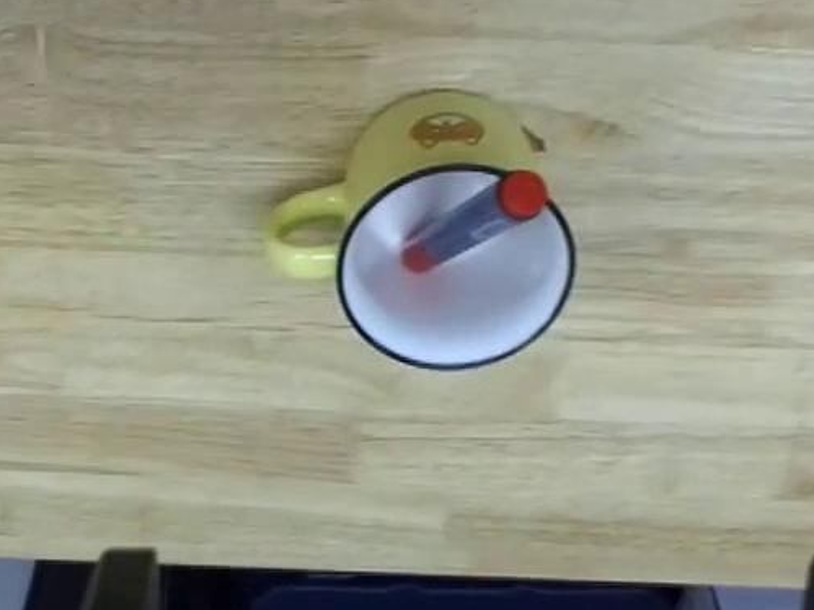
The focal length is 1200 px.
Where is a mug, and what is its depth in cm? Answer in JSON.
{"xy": [447, 318], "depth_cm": 51.9}
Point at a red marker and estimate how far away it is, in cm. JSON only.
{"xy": [506, 204], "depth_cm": 44.3}
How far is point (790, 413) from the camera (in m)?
0.637
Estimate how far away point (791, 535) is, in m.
0.693
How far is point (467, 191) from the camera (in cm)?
47.5
